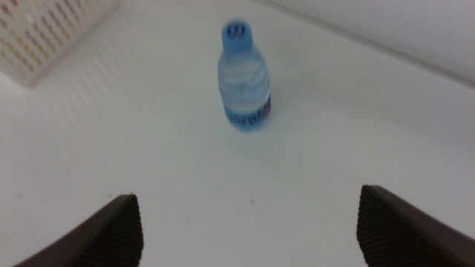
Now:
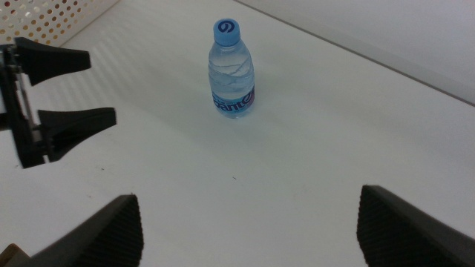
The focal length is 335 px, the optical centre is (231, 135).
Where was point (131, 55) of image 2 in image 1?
[134, 63]
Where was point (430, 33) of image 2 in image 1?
[468, 24]
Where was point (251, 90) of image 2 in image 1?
[268, 100]
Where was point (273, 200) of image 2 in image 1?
[296, 224]
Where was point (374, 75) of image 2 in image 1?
[405, 74]
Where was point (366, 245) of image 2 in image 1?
on the gripper
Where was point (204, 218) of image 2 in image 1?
[219, 246]
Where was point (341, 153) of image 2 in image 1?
[372, 167]
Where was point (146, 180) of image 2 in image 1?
[154, 203]
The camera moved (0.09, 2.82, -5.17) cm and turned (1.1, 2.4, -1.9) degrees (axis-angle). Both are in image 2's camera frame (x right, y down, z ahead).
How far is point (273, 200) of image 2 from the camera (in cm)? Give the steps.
Match in image 1: (296, 224)
Lens distortion: small
With the camera's turn undone = (296, 224) rotated by (-1.1, -2.4, 1.9) degrees = (279, 232)
Shift in y = 232 - 200 = 32 px
Pixels from centre = 232 - 135 = 97 px
Depth = (focal length * move down - pixels from centre * move ahead) / shift = (335 * 2.82 - 97 * (-5.17)) / 32 = (944.7 - (-501.49)) / 32 = 1446.19 / 32 = 45.2 cm
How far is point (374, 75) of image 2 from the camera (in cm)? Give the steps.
Match in image 1: (405, 74)
Lens distortion: small
With the camera's turn undone = (405, 74) rotated by (-1.1, -2.4, 1.9) degrees = (389, 87)
Shift in x = 389 - 374 = 15 px
Pixels from centre = 389 - 231 = 158 px
Depth = (focal length * move right - pixels from centre * move ahead) / shift = (335 * 0.09 - 158 * (-5.17)) / 15 = (30.15 - (-816.86)) / 15 = 847.01 / 15 = 56.5 cm
